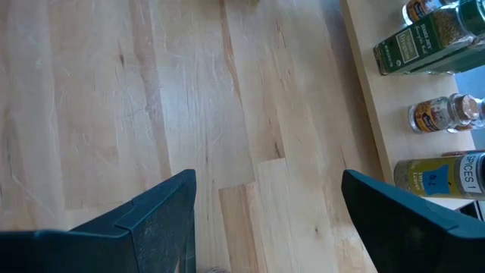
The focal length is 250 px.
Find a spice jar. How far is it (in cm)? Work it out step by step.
Position in the image: (436, 114)
Edge pixels: (440, 97), (446, 129)
Size in the image = √((446 - 440)² + (129 - 97)²) = 33 px
Physical size ≈ 4.0 cm
Distance from the camera = focal length · physical size / size in the image = 250 · 4.0 / 33 = 30.3 cm
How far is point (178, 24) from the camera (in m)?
0.27
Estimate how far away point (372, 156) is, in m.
0.34
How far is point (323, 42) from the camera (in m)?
0.35
